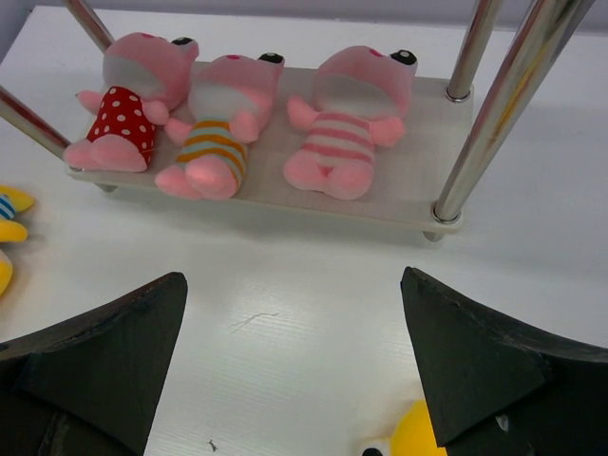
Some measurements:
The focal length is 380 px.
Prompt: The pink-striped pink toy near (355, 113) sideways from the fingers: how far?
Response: Right 0.057 m.

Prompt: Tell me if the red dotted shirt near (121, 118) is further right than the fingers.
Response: No.

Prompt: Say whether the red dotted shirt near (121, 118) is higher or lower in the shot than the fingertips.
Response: Higher.

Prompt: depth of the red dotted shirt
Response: ~0.411 m.

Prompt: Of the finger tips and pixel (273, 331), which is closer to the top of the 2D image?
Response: The finger tips.

